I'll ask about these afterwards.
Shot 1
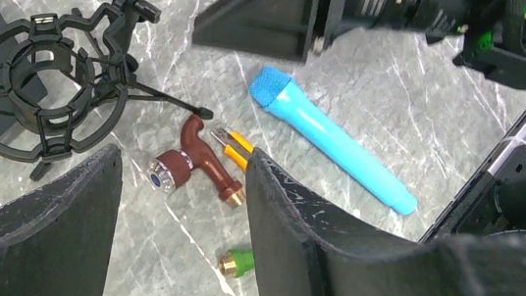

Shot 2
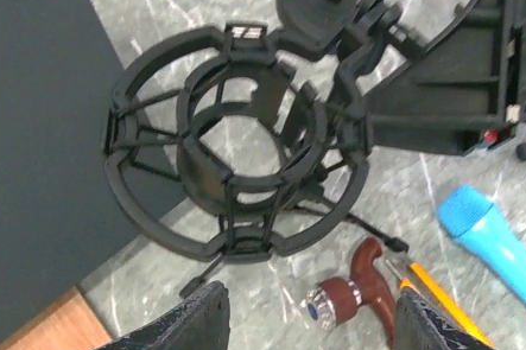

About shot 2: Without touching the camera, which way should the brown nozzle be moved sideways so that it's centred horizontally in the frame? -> Left
